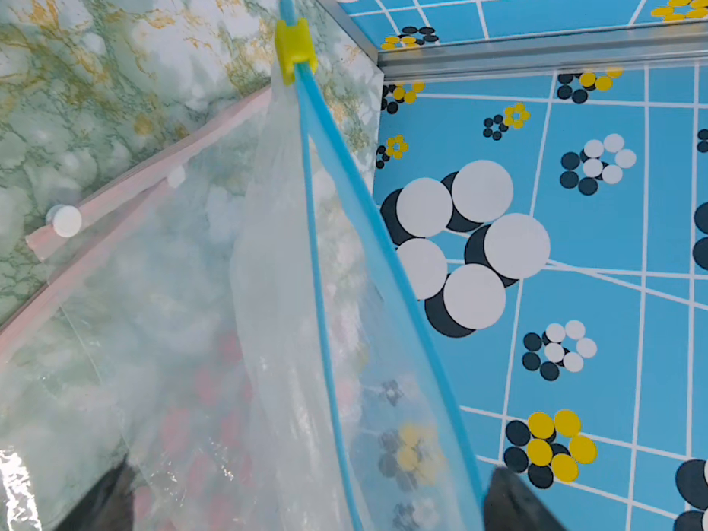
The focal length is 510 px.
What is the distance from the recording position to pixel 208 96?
1.221 ft

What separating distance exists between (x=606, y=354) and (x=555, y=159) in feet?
0.75

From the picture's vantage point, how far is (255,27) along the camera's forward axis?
412mm

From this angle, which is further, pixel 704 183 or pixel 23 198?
pixel 704 183

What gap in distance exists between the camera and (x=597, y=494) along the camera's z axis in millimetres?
644

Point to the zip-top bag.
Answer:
(274, 347)

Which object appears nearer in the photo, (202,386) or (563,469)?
(202,386)

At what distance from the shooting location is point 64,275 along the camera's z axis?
274 mm

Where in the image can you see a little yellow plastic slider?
[292,49]

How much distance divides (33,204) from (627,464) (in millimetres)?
649

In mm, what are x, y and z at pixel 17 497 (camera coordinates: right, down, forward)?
(-179, 114, 267)

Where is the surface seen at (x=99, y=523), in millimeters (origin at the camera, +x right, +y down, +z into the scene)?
(-40, 37, 81)

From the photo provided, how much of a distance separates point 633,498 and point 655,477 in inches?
1.27

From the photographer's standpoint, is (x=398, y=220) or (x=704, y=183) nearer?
(x=704, y=183)

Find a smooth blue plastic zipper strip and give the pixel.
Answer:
(376, 251)

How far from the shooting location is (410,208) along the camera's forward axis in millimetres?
750

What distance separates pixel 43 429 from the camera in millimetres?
275

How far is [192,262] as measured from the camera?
37.3 cm

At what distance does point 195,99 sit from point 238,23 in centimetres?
7.9

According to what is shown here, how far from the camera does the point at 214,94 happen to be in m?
0.38
